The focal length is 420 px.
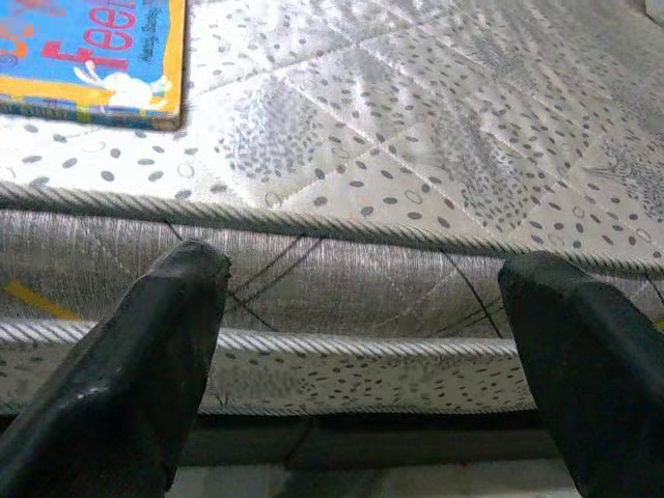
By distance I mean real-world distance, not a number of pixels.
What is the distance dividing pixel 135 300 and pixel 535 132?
35.8 centimetres

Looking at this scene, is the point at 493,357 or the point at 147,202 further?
the point at 493,357

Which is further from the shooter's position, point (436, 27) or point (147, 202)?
point (436, 27)

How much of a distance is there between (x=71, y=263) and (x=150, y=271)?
0.488 feet

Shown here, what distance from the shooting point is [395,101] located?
32.3cm

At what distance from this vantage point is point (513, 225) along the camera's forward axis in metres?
0.27

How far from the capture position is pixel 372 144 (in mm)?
281

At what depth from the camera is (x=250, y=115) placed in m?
0.27

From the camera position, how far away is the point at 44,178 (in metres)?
0.20

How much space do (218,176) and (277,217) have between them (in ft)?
0.14

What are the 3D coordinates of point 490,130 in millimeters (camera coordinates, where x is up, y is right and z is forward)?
(91, 124, 334)

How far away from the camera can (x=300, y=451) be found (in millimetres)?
453

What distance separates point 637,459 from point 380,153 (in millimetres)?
235

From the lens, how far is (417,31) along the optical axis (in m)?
0.42

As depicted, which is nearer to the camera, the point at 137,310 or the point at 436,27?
the point at 137,310

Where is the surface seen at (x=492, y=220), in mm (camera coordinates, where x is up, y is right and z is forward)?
(15, 99, 265)

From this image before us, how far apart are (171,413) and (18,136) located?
212mm

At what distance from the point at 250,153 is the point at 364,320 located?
0.382 feet

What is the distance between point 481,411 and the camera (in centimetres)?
39.7

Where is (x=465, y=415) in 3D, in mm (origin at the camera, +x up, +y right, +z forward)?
(-166, 129, 412)

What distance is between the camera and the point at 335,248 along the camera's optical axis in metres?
0.23

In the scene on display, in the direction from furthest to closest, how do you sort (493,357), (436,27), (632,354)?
(436,27) → (493,357) → (632,354)

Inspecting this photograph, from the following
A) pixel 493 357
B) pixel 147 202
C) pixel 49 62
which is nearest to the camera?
pixel 147 202
